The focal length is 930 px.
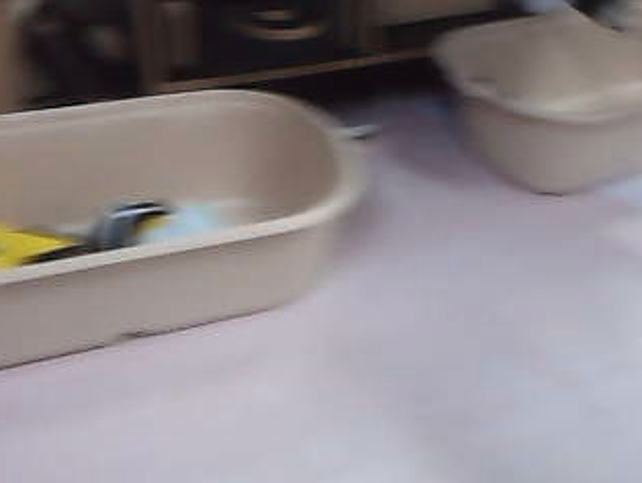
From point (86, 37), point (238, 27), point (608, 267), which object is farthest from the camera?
point (86, 37)

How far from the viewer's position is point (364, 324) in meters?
0.344

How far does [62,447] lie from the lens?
0.975ft

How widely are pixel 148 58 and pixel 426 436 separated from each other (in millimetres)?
203

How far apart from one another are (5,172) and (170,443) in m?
0.137

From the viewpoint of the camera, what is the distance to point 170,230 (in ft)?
1.099

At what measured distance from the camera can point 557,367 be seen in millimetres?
321

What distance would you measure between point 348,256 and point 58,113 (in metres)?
0.124

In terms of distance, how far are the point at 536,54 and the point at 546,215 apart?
0.366 feet

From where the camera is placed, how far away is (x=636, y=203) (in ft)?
1.350

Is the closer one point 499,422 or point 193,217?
point 499,422

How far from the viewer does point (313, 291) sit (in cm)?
36.2

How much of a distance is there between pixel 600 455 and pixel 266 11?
0.236 meters

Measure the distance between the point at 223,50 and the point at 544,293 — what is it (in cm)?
17.3

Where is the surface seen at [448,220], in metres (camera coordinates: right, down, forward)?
(0.056, -0.009, 0.403)

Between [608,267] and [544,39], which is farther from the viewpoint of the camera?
[544,39]

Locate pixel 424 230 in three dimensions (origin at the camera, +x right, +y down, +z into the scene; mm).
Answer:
(44, -5, 396)

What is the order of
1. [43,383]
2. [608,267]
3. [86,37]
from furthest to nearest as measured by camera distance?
1. [86,37]
2. [608,267]
3. [43,383]

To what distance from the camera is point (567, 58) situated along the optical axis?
0.486 meters

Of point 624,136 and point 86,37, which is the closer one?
point 624,136

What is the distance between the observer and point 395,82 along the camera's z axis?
0.518 meters

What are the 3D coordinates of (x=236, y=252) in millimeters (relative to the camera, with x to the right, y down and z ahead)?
(-28, 4, 320)

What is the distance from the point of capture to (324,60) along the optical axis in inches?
17.11
